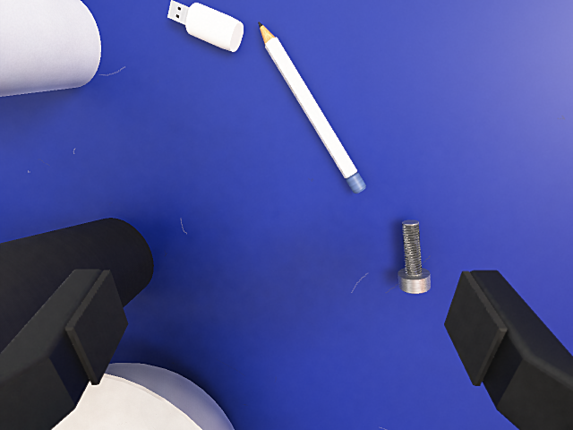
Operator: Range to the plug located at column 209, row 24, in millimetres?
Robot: approx. 169 millimetres
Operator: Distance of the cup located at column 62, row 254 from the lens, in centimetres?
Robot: approx. 18.1 centimetres
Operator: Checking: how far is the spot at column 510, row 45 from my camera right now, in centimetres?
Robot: approx. 14.4 centimetres
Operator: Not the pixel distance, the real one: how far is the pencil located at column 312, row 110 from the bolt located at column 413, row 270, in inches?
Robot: approx. 3.6 inches
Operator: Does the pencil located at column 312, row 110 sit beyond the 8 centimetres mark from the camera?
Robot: yes
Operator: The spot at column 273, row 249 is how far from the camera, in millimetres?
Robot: approx. 207 millimetres
